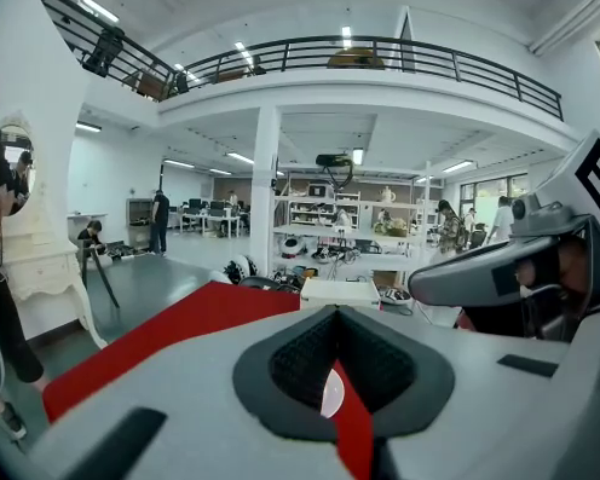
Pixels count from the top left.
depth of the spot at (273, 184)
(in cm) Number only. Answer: 232
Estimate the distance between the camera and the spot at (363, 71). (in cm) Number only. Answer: 156
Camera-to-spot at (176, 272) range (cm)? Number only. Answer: 265
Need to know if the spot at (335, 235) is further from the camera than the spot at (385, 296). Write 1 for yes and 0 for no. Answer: 1
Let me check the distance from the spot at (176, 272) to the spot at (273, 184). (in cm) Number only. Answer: 202
